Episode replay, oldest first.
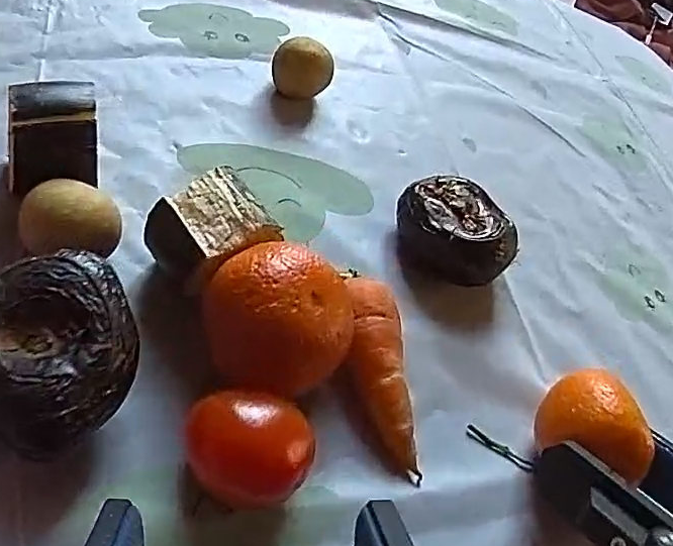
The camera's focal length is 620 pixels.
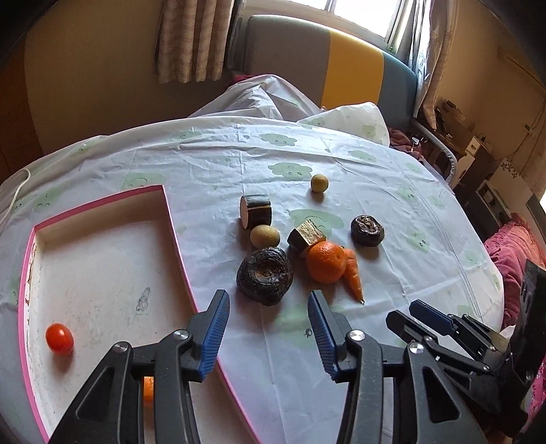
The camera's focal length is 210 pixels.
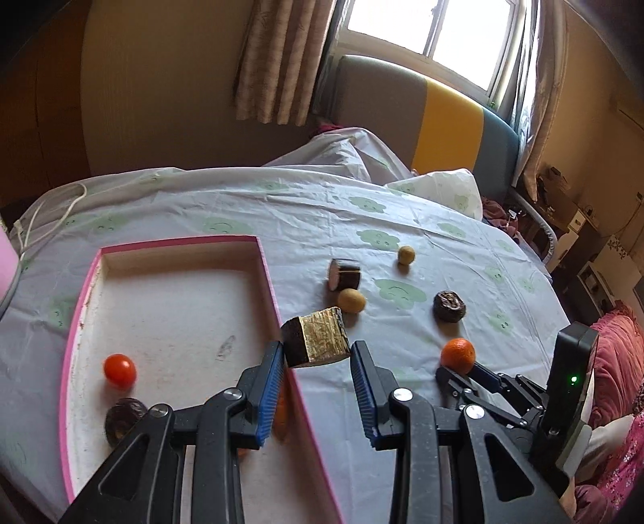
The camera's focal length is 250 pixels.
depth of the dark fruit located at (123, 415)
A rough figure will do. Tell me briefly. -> 107 mm, roughly.
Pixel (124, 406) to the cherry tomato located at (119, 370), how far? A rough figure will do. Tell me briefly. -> roughly 32 mm
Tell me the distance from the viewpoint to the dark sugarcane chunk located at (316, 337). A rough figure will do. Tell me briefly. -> Approximately 114 mm.
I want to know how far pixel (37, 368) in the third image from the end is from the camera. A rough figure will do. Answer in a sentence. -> That's 120 mm.
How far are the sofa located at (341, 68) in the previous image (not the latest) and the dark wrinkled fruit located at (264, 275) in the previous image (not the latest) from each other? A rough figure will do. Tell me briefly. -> Around 1117 mm.
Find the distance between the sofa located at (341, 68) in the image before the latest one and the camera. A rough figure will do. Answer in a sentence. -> That's 821 mm.
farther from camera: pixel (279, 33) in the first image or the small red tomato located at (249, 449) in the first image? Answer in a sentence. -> Pixel (279, 33) in the first image is the farther one.
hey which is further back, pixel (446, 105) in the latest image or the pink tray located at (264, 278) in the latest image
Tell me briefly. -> pixel (446, 105) in the latest image
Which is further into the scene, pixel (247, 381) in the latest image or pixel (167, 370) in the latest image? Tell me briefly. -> Pixel (167, 370) in the latest image, by depth.
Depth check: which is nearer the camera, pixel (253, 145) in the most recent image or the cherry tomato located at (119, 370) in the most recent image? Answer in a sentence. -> The cherry tomato located at (119, 370) in the most recent image is nearer the lens.
